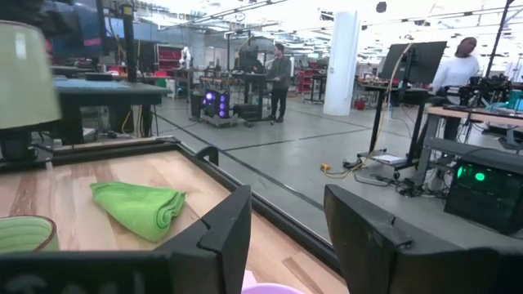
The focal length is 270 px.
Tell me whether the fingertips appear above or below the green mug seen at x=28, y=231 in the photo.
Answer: above
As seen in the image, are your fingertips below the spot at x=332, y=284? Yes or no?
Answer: no
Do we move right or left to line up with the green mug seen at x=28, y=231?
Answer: left
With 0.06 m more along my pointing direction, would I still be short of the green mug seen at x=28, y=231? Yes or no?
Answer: yes
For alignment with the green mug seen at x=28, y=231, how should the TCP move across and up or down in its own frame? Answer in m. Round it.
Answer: left: 0.23 m, down: 0.10 m
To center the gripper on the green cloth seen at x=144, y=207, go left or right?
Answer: left
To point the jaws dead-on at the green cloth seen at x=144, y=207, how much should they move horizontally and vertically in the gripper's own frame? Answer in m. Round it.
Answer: left: 0.20 m, down: 0.18 m
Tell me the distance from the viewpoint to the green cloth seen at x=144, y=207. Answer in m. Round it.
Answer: 0.42 m
